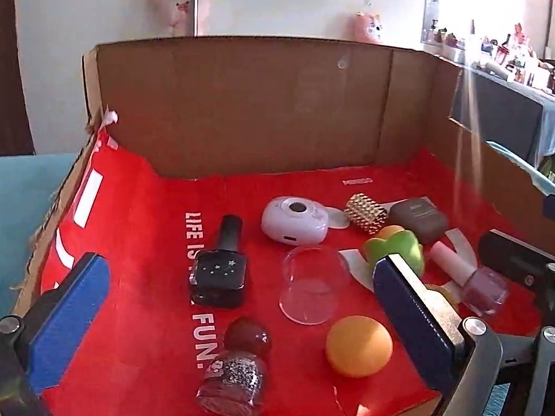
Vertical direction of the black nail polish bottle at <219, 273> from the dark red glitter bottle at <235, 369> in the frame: up
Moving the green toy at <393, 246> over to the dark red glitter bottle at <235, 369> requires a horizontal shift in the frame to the left.
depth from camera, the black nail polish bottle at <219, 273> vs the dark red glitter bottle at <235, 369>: farther
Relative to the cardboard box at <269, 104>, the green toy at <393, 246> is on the right in the image.
